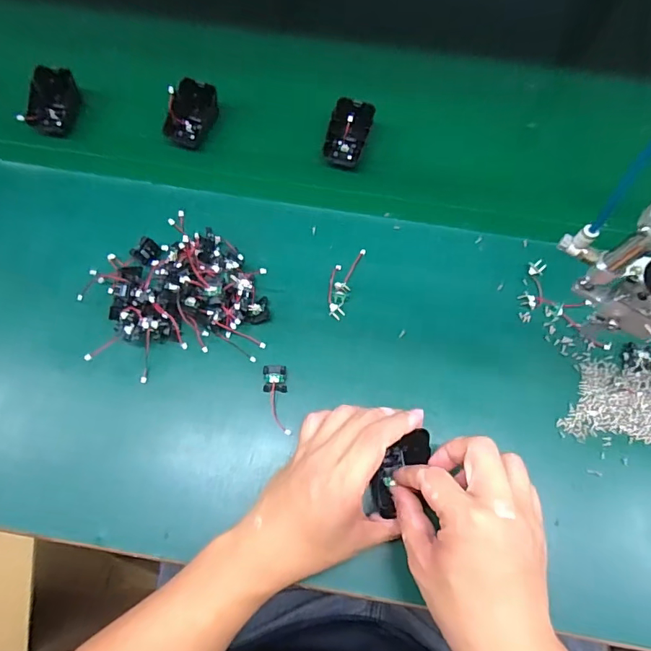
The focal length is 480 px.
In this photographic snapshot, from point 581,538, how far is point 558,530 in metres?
0.019

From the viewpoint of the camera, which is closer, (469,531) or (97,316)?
(469,531)

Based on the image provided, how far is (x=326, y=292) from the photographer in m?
0.463

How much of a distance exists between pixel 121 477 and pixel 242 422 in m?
0.112

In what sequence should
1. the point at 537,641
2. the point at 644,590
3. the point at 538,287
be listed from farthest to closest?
the point at 538,287
the point at 644,590
the point at 537,641

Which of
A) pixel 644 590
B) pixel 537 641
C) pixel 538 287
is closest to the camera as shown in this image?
pixel 537 641

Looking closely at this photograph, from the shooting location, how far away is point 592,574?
388 mm

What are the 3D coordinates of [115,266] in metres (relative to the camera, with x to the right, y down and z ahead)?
(-0.209, -0.058, 0.472)

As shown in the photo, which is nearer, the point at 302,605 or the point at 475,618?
the point at 475,618

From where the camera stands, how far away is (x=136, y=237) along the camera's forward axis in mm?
482

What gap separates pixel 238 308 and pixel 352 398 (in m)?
0.133

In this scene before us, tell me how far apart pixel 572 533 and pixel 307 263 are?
0.335 m

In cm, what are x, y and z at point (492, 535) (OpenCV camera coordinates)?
(10.4, 13.1, 29.6)

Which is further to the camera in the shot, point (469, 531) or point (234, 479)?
point (234, 479)

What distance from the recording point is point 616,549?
0.393 m

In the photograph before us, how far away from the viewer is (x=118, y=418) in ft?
1.403

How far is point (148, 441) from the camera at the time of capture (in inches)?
16.58

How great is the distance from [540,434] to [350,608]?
275mm

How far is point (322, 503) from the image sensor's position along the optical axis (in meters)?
0.339

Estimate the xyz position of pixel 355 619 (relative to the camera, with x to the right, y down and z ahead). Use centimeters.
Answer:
(3.1, 30.9, 49.8)

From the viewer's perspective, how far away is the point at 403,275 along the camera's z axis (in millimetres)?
472

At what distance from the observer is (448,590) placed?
30.0cm

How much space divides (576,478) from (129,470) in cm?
38.7
